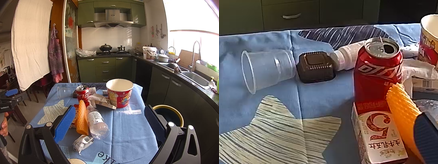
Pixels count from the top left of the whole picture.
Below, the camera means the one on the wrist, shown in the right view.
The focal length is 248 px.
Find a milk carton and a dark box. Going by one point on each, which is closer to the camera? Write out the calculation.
Milk carton: pixel (377, 139), depth ≈ 30.0 cm
Dark box: pixel (316, 66), depth ≈ 45.8 cm
Depths: 30.0 < 45.8
Closer: milk carton
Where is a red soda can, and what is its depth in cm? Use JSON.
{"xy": [377, 71], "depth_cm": 33.8}
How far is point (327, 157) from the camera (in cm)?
31.5
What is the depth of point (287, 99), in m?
0.419
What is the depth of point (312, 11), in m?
2.021
